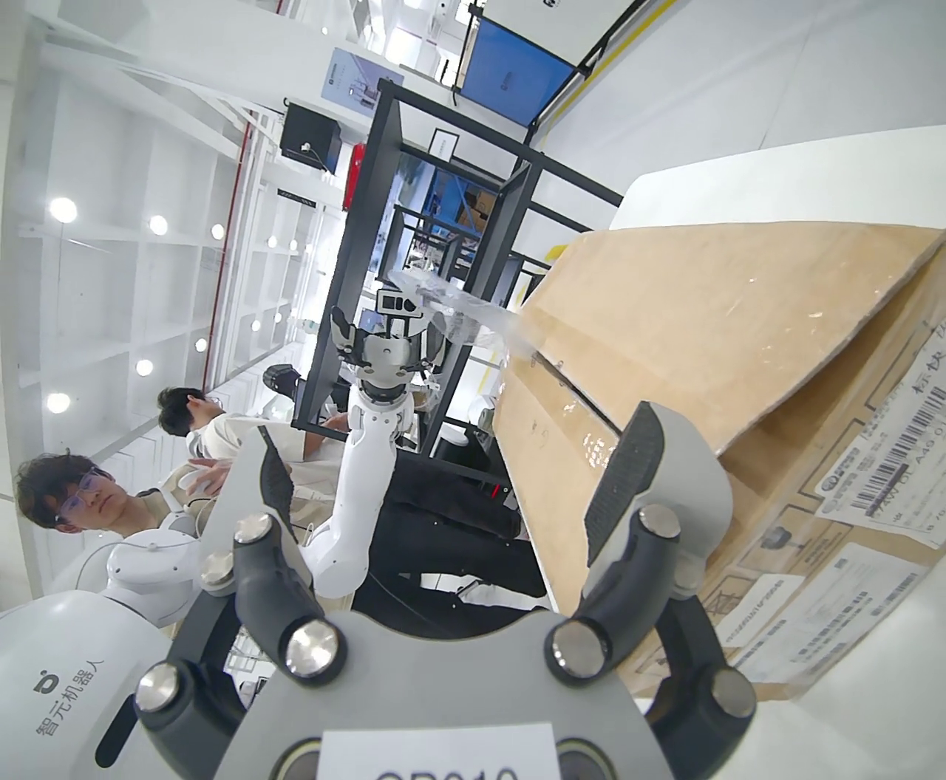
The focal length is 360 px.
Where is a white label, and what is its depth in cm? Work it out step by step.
Pixel: (494, 751)
Edge pixels: (321, 751), (556, 751)
Apparent size = 556 - 321 = 235 px
Actual size: about 3.8 cm
Distance = focal length * actual size / apparent size = 360 * 3.8 / 235 = 5.8 cm
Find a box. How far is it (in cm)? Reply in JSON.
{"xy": [783, 337], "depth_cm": 13.3}
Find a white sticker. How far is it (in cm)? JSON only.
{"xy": [766, 597], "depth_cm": 16.2}
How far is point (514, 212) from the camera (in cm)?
79.0
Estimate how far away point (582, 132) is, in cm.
253.2
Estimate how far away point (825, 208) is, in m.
0.282
